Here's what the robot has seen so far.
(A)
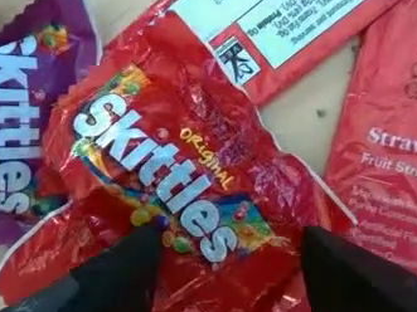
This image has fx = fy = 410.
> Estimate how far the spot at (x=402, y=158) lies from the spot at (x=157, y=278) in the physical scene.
7.3 cm.
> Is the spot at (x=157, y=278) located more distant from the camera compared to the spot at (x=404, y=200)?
No.
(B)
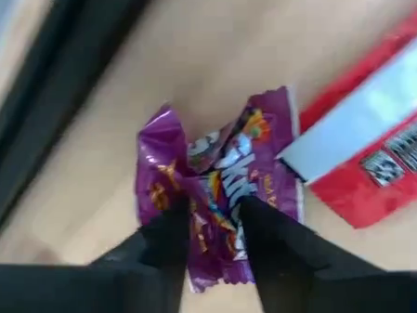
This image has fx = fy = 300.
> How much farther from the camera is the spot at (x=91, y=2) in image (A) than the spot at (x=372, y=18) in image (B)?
3.8 cm.
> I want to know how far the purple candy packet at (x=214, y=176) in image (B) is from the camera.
9.1 cm.
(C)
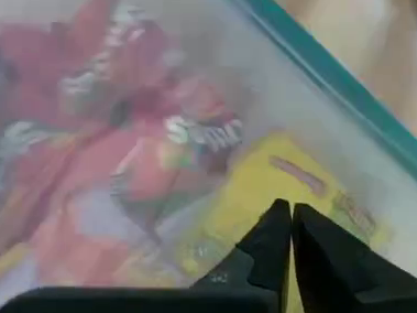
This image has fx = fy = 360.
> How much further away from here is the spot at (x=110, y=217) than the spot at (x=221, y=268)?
10.5 cm.
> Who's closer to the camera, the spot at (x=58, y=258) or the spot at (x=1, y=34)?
The spot at (x=58, y=258).
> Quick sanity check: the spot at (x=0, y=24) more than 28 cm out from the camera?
No.
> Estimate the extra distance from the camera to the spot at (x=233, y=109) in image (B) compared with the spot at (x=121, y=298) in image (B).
7.3 cm.
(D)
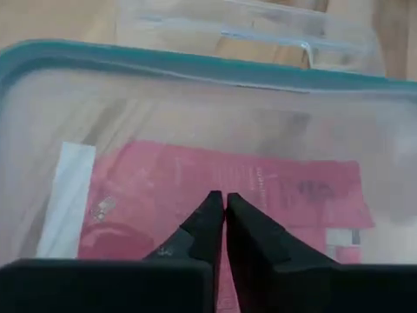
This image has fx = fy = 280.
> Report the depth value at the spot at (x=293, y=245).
6.6 cm.
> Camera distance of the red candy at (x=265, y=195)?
15.7 cm.
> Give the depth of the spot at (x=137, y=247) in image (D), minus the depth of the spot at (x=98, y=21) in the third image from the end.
3.9 cm.
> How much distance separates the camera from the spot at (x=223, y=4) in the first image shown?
12.1 cm.
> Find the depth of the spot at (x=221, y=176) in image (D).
15.7 cm.
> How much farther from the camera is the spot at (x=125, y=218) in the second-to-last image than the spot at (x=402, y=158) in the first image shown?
6.2 cm.
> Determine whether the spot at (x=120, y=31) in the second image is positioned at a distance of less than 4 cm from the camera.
No.
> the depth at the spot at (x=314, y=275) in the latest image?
3.9 cm.
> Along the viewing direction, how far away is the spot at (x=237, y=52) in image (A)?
11.9 cm.
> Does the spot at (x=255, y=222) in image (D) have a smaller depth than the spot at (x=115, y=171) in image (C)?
Yes.
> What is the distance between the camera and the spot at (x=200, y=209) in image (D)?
8.8 cm.
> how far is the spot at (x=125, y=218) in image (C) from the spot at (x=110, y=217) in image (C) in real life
0.6 cm.
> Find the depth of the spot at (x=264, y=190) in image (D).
15.8 cm.
